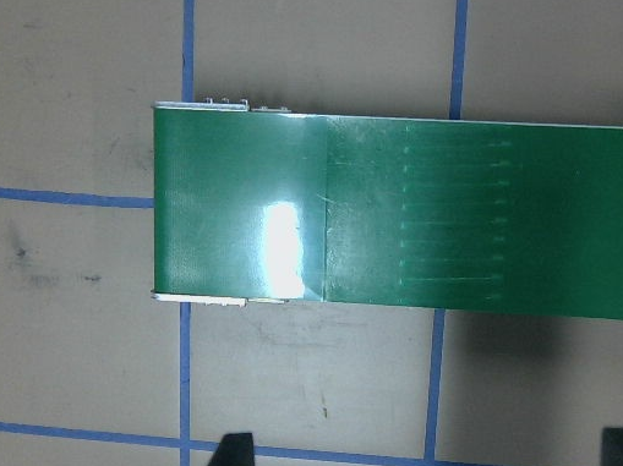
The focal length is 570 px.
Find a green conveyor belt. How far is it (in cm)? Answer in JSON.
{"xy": [499, 218], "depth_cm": 43.7}
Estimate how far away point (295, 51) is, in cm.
50.5
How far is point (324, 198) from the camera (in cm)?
44.4
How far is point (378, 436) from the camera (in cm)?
54.5
